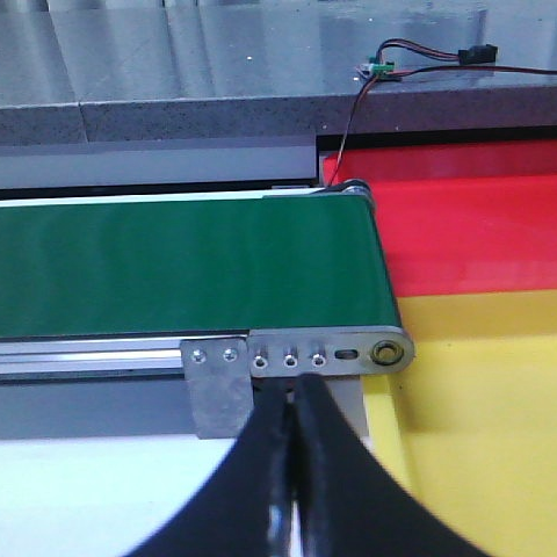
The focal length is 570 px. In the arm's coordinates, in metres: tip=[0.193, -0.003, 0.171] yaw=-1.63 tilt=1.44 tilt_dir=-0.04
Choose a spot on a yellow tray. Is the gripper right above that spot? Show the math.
Yellow tray: at (535, 418)
Going straight down, the gripper lands: below the picture
Gap right in the picture ~ 0.110 m
Gap up in the picture ~ 0.148 m
Picture right, in the arm's axes = (cos(yaw), sin(yaw)) = (cos(-1.63), sin(-1.63)) = (-0.059, -0.998)
Picture up, in the arm's axes = (-sin(yaw), cos(yaw)) = (0.998, -0.059)
Move = gap right * picture right + gap up * picture up = 0.110 * (-0.059, -0.998) + 0.148 * (0.998, -0.059) = (0.141, -0.119) m
Goal = tip + move = (0.193, -0.003) + (0.141, -0.119) = (0.334, -0.122) m
Length of the move = sqrt(0.141**2 + (-0.119)**2) = 0.185 m
Lined up (within 0.02 m)? 0.185 >= 0.02, so no
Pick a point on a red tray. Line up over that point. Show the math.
Red tray: at (523, 233)
Going straight down, the gripper lands: below the picture
Gap right in the picture ~ 0.178 m
Gap up in the picture ~ 0.353 m
Picture right, in the arm's axes = (cos(yaw), sin(yaw)) = (cos(-1.63), sin(-1.63)) = (-0.059, -0.998)
Picture up, in the arm's axes = (-sin(yaw), cos(yaw)) = (0.998, -0.059)
Move = gap right * picture right + gap up * picture up = 0.178 * (-0.059, -0.998) + 0.353 * (0.998, -0.059) = (0.342, -0.198) m
Goal = tip + move = (0.193, -0.003) + (0.342, -0.198) = (0.535, -0.201) m
Length of the move = sqrt(0.342**2 + (-0.198)**2) = 0.395 m
Lined up before moving (within 0.02 m)? 0.395 >= 0.02, so no
